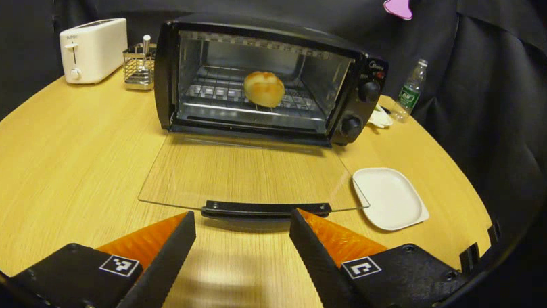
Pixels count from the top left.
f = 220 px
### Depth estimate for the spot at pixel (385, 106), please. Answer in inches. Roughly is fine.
about 24 inches

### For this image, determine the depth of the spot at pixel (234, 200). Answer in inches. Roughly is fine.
about 10 inches

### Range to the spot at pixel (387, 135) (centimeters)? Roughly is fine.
about 46 centimeters

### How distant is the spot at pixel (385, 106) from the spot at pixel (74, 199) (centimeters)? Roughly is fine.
about 76 centimeters

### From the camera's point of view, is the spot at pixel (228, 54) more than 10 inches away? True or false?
true

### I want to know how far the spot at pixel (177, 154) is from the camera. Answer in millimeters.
about 277 millimeters

